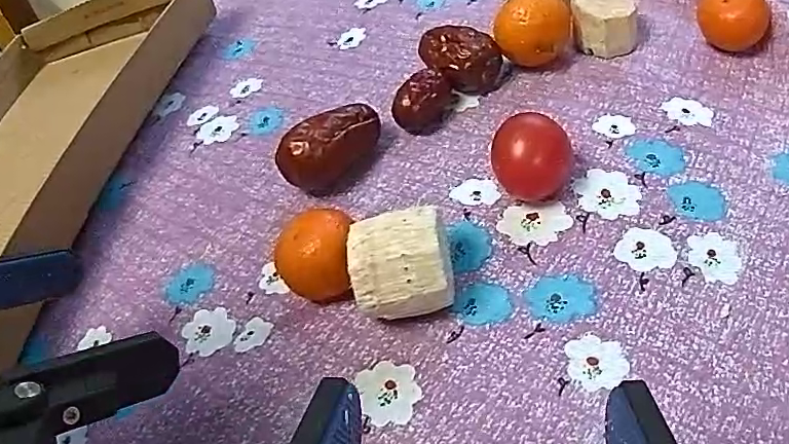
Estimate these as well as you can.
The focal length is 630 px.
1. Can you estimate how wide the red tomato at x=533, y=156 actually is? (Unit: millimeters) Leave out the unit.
30
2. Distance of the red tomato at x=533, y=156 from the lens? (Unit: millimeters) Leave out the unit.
221
